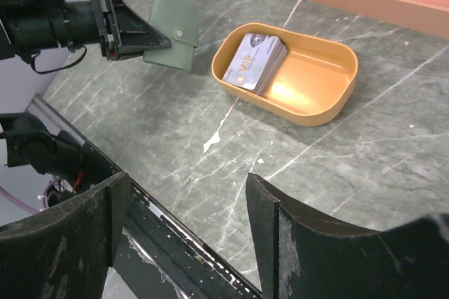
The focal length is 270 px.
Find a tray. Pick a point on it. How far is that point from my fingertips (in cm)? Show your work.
Where the fingertips would meet: pixel (187, 181), depth ~ 14.9 cm
Tray: pixel (309, 89), depth ~ 36.1 cm
Forward = object depth - fingertip depth = 36.1 - 14.9 = 21.2 cm
Right of the fingertips ~ 15.5 cm
Down from the fingertips ~ -9.6 cm
Total distance = sqrt(forward**2 + right**2 + down**2) = sqrt(21.2**2 + 15.5**2 + (-9.6)**2) = 28.0 cm
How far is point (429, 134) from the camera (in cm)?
28.8
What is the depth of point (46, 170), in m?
0.453
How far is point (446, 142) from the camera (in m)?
0.279
